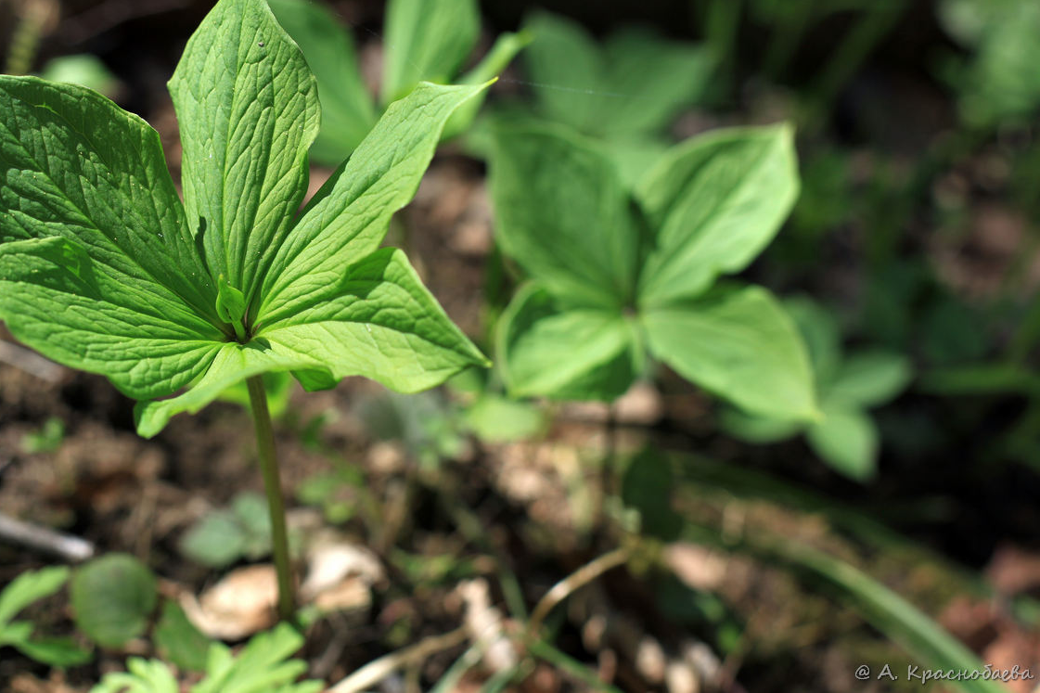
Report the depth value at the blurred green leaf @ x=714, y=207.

Around 30.7 centimetres.

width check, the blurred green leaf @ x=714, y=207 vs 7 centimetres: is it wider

no

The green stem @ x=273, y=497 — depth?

I'd estimate 25.8 centimetres.

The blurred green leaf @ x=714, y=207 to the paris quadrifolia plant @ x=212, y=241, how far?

I'd say 15.0 centimetres.

